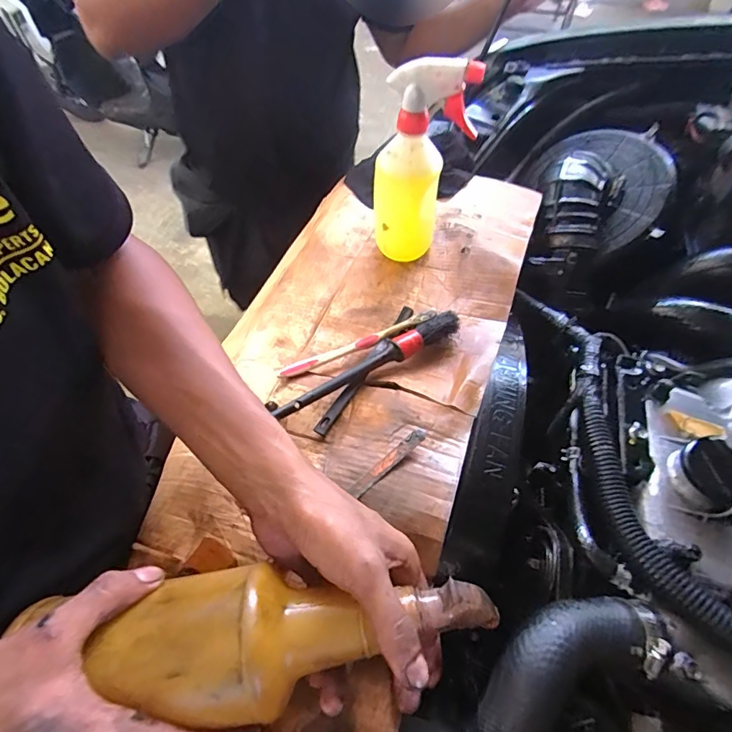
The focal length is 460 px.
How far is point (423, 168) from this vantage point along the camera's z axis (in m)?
0.459

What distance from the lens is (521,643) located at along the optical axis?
0.318 m

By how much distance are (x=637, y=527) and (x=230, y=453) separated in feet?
1.125

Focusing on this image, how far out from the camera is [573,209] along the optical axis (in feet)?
2.010

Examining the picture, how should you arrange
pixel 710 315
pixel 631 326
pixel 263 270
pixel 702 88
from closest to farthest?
pixel 710 315 → pixel 631 326 → pixel 702 88 → pixel 263 270

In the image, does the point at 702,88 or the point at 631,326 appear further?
the point at 702,88

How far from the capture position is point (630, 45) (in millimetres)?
756

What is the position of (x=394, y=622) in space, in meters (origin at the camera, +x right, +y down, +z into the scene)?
(0.016, 0.145, 0.257)

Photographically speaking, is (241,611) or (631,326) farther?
(631,326)

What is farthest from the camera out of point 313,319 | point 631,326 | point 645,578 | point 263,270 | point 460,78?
point 263,270

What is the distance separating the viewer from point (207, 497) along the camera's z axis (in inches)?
15.94

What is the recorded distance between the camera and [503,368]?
47.1 centimetres

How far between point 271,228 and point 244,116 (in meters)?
0.231

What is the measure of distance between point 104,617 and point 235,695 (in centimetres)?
8.7

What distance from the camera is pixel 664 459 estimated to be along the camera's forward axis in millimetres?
435

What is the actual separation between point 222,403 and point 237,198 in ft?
2.623

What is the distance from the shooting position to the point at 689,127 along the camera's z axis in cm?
75.4

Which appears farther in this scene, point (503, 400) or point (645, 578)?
point (503, 400)

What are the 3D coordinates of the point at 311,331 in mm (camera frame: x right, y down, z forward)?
(-62, -39, 517)

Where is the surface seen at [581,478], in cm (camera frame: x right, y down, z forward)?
(20.9, 10.8, 44.1)

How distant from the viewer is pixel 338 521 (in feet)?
0.924

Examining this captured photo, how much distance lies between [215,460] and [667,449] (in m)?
0.416

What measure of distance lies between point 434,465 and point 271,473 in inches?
5.95
